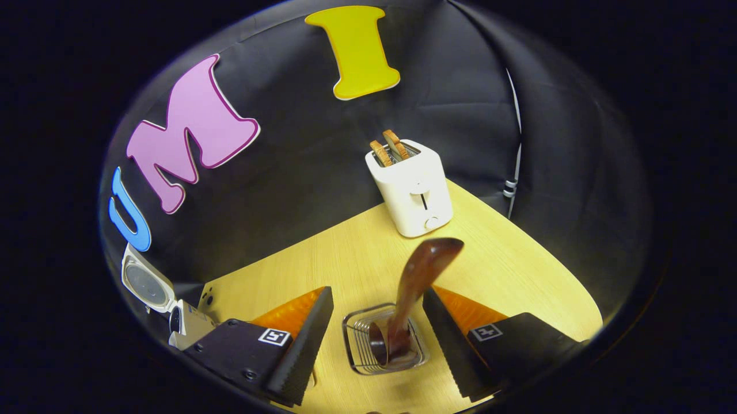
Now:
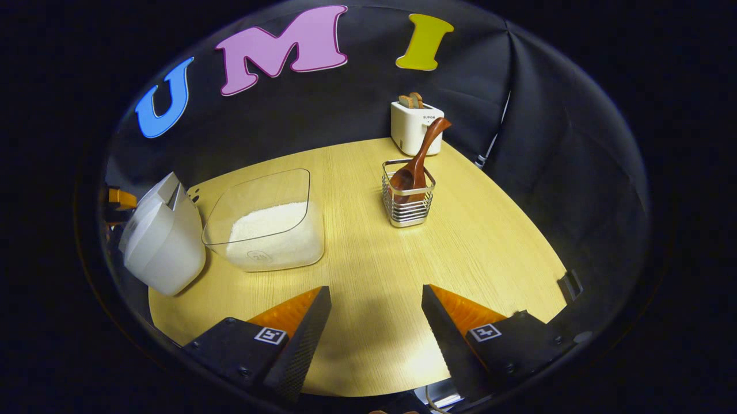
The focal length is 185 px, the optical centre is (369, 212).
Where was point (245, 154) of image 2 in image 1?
[232, 258]
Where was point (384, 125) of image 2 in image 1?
[373, 188]
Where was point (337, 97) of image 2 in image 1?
[286, 178]
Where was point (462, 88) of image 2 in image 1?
[450, 96]
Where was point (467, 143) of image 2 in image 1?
[487, 172]
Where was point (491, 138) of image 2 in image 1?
[515, 152]
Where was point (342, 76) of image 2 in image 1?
[274, 148]
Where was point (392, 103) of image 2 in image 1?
[366, 158]
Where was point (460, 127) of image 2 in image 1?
[470, 154]
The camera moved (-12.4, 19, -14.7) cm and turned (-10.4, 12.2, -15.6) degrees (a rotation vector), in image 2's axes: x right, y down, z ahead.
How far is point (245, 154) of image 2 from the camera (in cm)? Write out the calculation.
Match in image 1: (232, 258)
Lens distortion: too large to triangulate
Depth by eye ≈ 52.3 cm
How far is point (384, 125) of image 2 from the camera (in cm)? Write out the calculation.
Match in image 1: (373, 188)
Lens distortion: too large to triangulate
Depth by eye ≈ 60.3 cm
